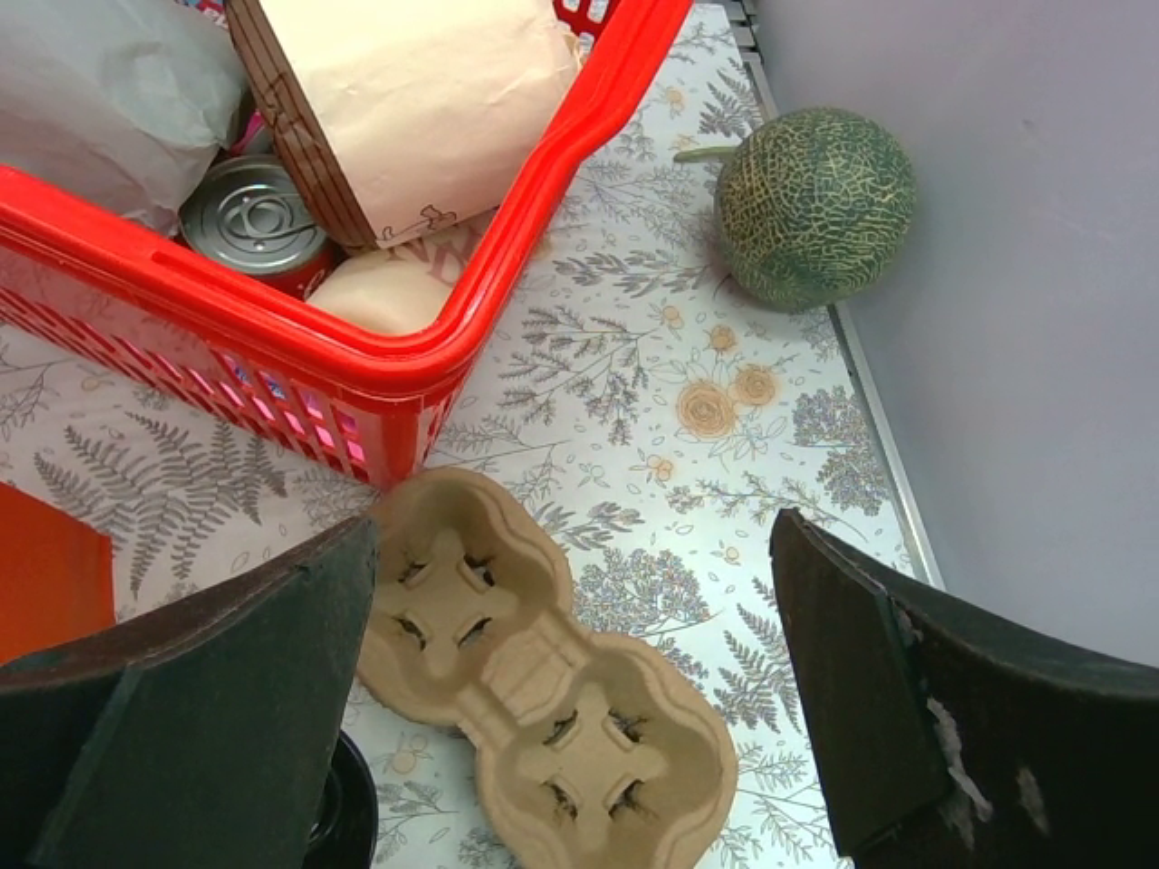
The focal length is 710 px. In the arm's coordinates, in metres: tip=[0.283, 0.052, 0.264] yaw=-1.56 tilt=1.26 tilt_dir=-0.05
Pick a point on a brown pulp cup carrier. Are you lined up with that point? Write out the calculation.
Brown pulp cup carrier: pixel (605, 764)
Going straight down, the gripper lands at: (502, 636)
Error right in the picture ~ 0.055 m
Error up in the picture ~ -0.056 m
Picture right, in the arm's axes = (cos(yaw), sin(yaw)) = (cos(-1.56), sin(-1.56)) = (0.011, -1.000)
Picture up, in the arm's axes = (-sin(yaw), cos(yaw)) = (1.000, 0.011)
Move = error right * picture right + error up * picture up = 0.055 * (0.011, -1.000) + (-0.056) * (1.000, 0.011) = (-0.055, -0.056) m
Goal = tip + move = (0.283, 0.052) + (-0.055, -0.056) = (0.228, -0.004) m
Distance to move = sqrt((-0.055)**2 + (-0.056)**2) = 0.078 m
Lined up (within 0.02 m)? 0.078 >= 0.02, so no
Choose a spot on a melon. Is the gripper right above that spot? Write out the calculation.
Melon: pixel (815, 190)
Going straight down, the gripper lands at: (502, 636)
Error right in the picture ~ 0.159 m
Error up in the picture ~ 0.240 m
Picture right, in the arm's axes = (cos(yaw), sin(yaw)) = (cos(-1.56), sin(-1.56)) = (0.011, -1.000)
Picture up, in the arm's axes = (-sin(yaw), cos(yaw)) = (1.000, 0.011)
Move = error right * picture right + error up * picture up = 0.159 * (0.011, -1.000) + 0.240 * (1.000, 0.011) = (0.242, -0.156) m
Goal = tip + move = (0.283, 0.052) + (0.242, -0.156) = (0.525, -0.104) m
Distance to move = sqrt(0.242**2 + (-0.156)**2) = 0.288 m
Lined up (within 0.02 m)? 0.288 >= 0.02, so no
